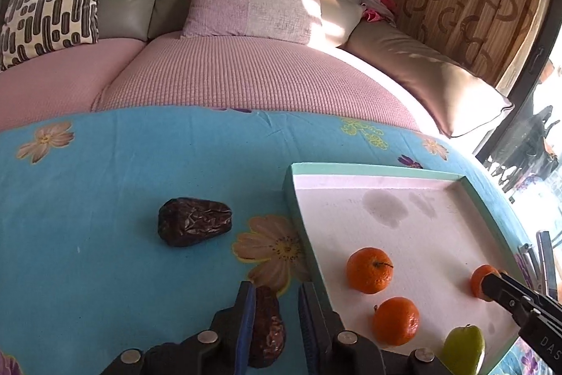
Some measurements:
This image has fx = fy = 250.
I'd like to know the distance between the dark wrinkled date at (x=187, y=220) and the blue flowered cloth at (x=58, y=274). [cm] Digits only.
11.5
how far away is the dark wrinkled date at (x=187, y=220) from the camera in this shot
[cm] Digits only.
16.7
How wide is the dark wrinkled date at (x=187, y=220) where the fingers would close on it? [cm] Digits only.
3.3
